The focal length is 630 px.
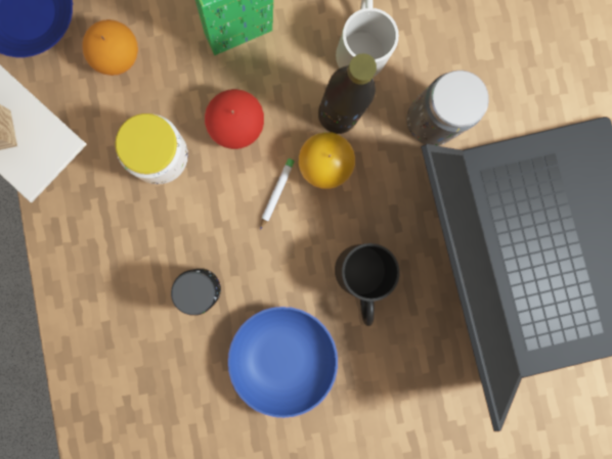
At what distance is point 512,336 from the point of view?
91.0 centimetres

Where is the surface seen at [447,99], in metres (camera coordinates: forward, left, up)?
(0.793, -0.177, 0.163)

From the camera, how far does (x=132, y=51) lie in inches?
33.55

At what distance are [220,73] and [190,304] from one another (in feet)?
1.13

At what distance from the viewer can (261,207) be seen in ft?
2.97

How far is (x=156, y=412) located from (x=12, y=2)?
0.63m

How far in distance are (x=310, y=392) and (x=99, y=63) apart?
0.54m

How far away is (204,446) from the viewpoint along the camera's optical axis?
0.89 meters

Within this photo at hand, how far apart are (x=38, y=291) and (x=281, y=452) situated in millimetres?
416

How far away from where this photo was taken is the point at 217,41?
2.811 ft

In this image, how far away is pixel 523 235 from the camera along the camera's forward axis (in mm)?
916

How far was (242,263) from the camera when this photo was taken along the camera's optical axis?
90.0 centimetres

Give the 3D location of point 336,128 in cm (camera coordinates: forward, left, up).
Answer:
(88.0, -4.2, 14.2)

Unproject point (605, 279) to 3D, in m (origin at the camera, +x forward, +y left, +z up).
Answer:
(0.922, -0.425, -0.071)

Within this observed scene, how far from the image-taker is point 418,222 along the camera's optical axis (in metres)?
0.92

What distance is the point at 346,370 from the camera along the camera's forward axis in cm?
90.4
